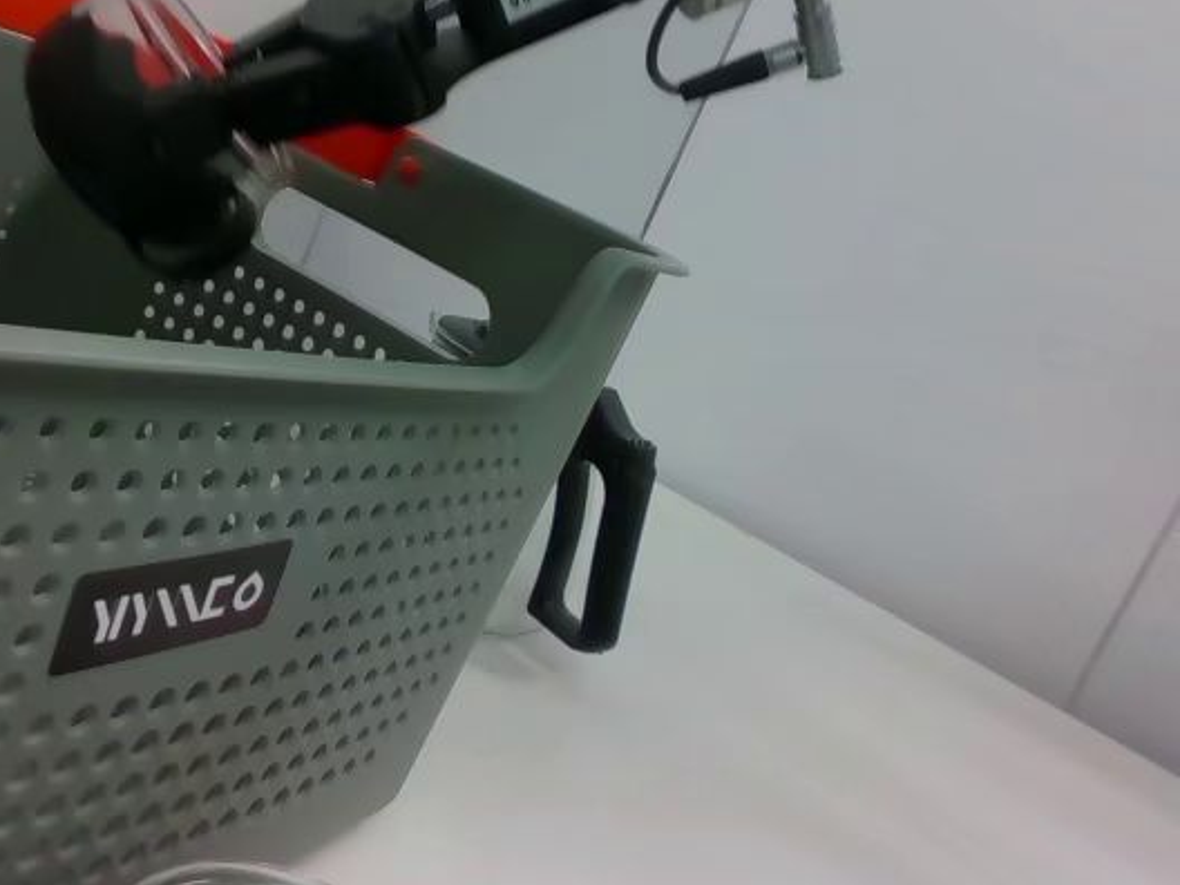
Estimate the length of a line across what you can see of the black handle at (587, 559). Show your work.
Real span ≈ 10.3 cm
Edge pixels: (568, 644), (623, 404)
Span in the image = sqrt((623 - 568)^2 + (644 - 404)^2) = 246 px
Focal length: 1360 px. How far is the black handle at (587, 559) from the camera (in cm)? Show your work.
Distance from the camera = focal length * real span / span in the image = 1360 * 10.3 / 246 = 56.9 cm
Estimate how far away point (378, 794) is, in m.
0.406
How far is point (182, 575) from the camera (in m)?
0.270
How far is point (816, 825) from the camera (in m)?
0.556
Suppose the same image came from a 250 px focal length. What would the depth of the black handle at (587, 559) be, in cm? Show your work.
Distance from the camera = focal length * real span / span in the image = 250 * 10.3 / 246 = 10.5 cm
